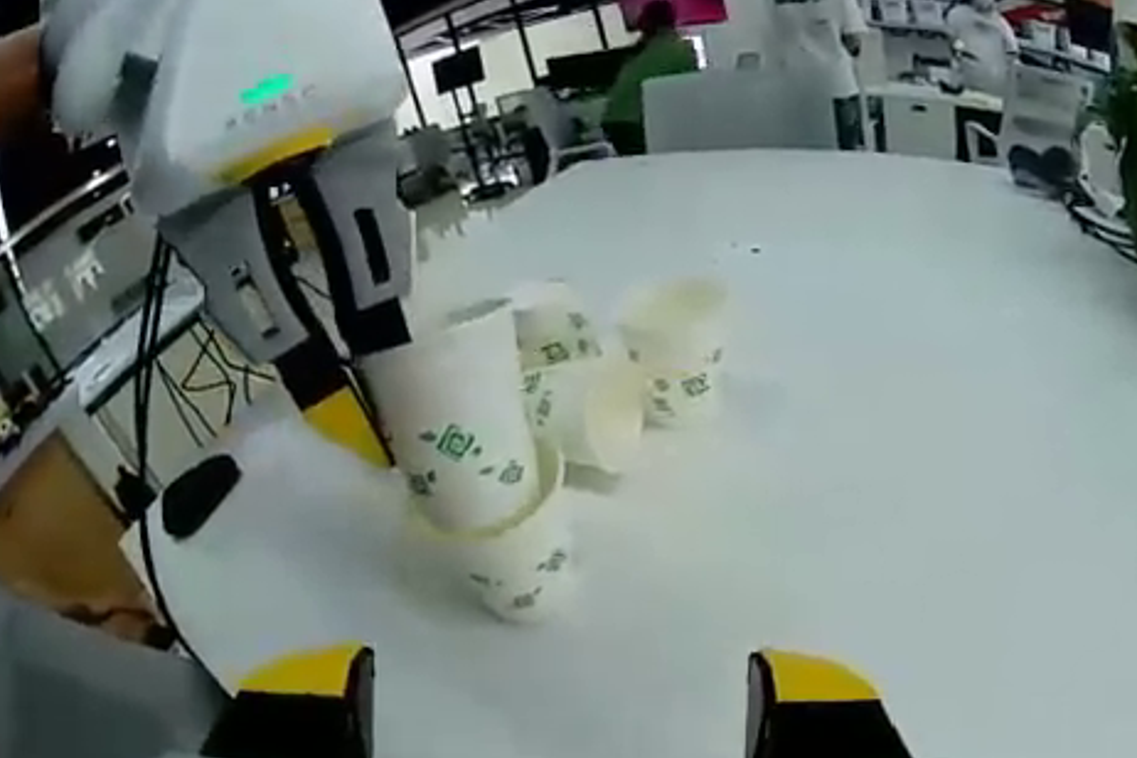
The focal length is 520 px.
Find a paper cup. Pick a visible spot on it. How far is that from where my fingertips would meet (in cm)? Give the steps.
Where the fingertips would meet: at (601, 616), depth ≈ 12.8 cm
Paper cup: at (446, 390), depth ≈ 17.7 cm
Ahead = object depth − fingertip depth = 17.7 − 12.8 = 4.9 cm
Right of the fingertips ≈ -5.0 cm
Down from the fingertips ≈ -6.1 cm
Distance = √(ahead² + right² + down²) = √(4.9² + (-5.0)² + (-6.1)²) = 9.3 cm
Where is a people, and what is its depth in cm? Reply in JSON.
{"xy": [813, 13], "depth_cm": 149.1}
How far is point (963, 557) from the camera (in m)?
0.203
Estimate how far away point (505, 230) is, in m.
0.838
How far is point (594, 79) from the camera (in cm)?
383.5
